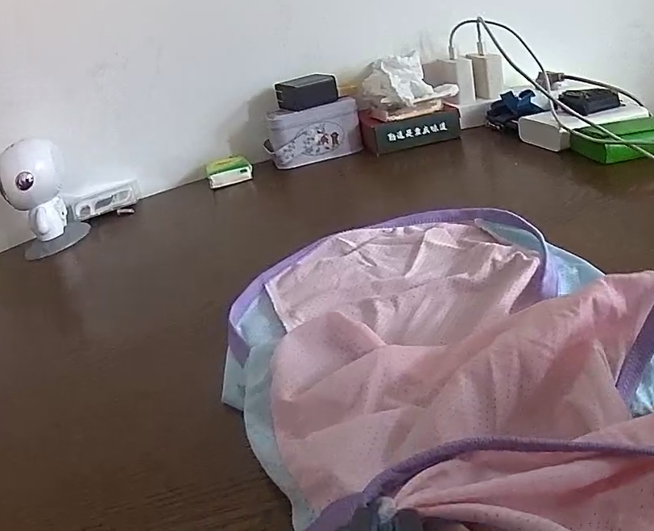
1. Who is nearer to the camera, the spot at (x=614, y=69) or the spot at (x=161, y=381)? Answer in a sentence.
In the comparison between the spot at (x=614, y=69) and the spot at (x=161, y=381), the closer to the camera is the spot at (x=161, y=381).
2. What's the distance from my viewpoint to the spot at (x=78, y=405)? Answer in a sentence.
In this image, the depth of the spot at (x=78, y=405) is roughly 0.346 m.
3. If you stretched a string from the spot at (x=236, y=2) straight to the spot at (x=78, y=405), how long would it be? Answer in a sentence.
The direct distance between the spot at (x=236, y=2) and the spot at (x=78, y=405) works out to 0.512 m.
